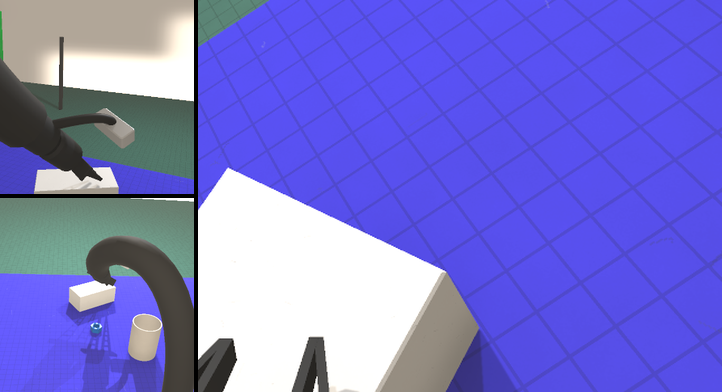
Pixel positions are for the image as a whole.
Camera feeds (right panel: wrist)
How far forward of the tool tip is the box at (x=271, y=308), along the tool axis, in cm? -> ~1.7 cm
